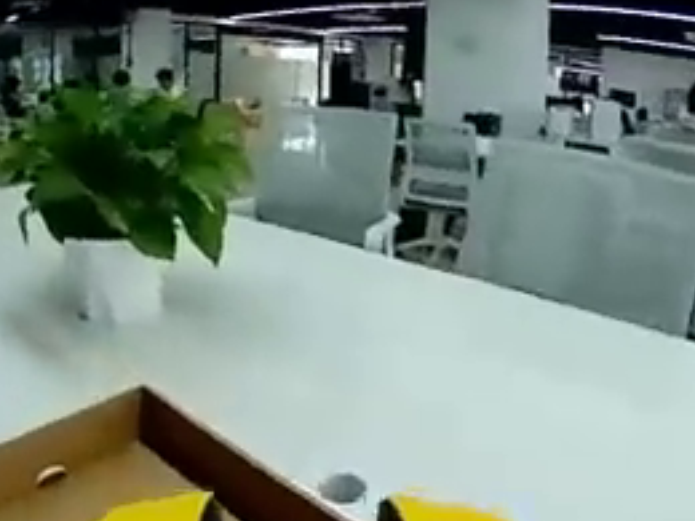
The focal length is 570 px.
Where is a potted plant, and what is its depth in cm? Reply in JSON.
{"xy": [124, 169], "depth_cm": 69.7}
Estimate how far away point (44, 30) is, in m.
4.956
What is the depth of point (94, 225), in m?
0.707
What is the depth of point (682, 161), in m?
1.848
